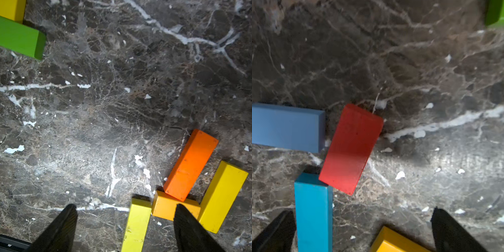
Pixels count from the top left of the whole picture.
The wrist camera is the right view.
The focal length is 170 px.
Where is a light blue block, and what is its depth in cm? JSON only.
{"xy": [284, 127], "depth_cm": 12.8}
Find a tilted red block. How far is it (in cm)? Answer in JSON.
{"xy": [351, 148], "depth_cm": 12.3}
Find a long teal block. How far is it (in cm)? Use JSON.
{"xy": [314, 222], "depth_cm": 14.7}
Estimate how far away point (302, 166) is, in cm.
15.3
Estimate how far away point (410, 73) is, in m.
0.118
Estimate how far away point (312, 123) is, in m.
0.123
